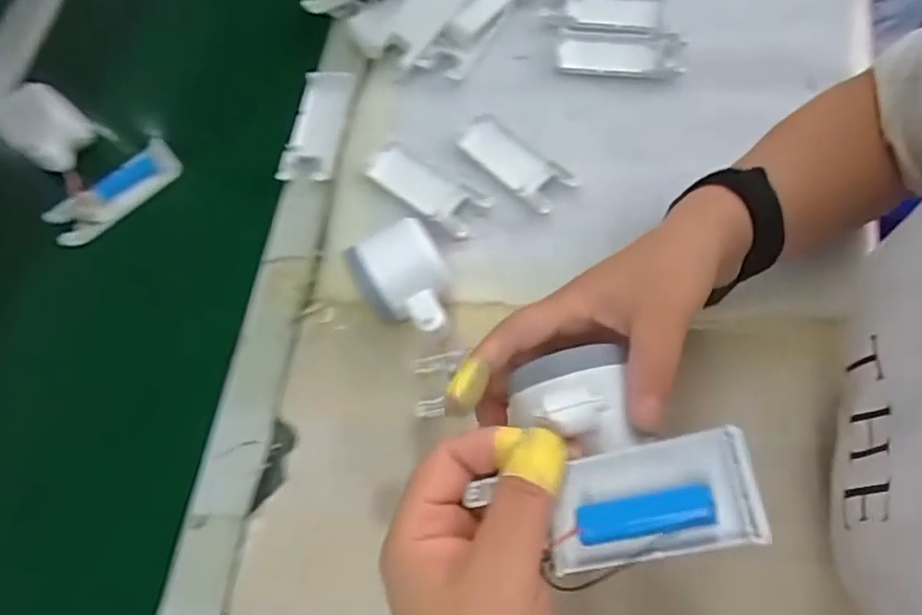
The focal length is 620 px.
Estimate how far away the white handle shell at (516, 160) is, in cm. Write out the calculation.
Edges: (475, 121), (570, 187)
True size ≈ 9.2 cm
Apparent size = sqrt((570 - 475)^2 + (187 - 121)^2) = 116 px
Depth = focal length * true size / apparent size = 620 * 9.2 / 116 = 49.2 cm
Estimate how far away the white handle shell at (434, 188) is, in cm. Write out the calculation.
Edges: (367, 166), (468, 230)
True size ≈ 9.5 cm
Apparent size = sqrt((468 - 367)^2 + (230 - 166)^2) = 120 px
Depth = focal length * true size / apparent size = 620 * 9.5 / 120 = 49.1 cm
